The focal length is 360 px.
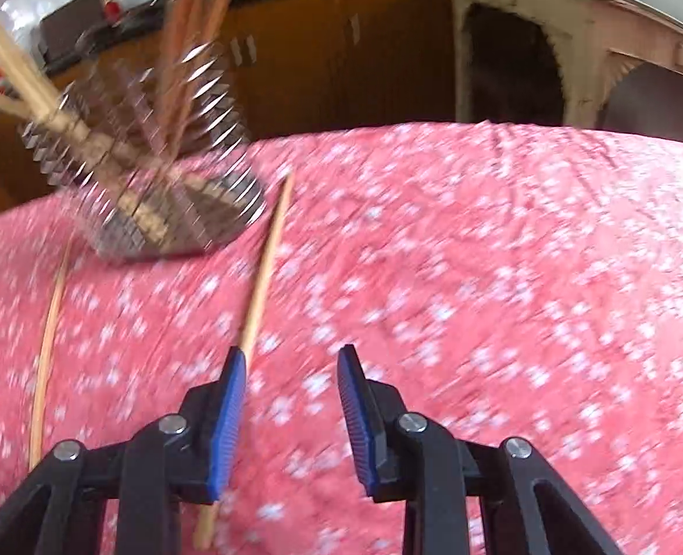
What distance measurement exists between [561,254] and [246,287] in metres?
0.21

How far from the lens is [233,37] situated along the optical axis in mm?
1009

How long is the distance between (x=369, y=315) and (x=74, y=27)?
210.1 cm

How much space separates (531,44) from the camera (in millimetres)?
1052

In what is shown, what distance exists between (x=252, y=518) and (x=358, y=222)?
0.616 ft

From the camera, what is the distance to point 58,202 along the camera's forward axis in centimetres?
32.2

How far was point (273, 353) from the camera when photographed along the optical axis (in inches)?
7.07

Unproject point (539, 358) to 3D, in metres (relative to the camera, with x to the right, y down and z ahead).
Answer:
(0.104, 0.042, 0.163)

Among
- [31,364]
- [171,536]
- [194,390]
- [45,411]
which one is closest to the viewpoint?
[171,536]

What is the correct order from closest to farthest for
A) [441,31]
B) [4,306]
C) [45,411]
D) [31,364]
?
[45,411]
[31,364]
[4,306]
[441,31]

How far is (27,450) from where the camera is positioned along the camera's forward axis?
0.443ft

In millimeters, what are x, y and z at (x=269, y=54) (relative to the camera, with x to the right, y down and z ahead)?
(-234, -798, 1083)

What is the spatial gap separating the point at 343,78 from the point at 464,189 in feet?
3.79

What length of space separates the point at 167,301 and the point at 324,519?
16.0cm

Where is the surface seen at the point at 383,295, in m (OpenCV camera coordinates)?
(0.024, 0.010, 0.199)

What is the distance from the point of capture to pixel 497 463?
0.07 metres

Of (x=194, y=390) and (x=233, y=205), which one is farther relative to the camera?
(x=233, y=205)

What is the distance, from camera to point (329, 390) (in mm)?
164

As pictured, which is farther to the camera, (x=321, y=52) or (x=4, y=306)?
(x=321, y=52)

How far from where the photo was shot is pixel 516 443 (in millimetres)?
72

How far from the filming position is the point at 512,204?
24.2cm

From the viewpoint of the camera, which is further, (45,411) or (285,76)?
(285,76)

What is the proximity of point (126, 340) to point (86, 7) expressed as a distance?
200.3cm
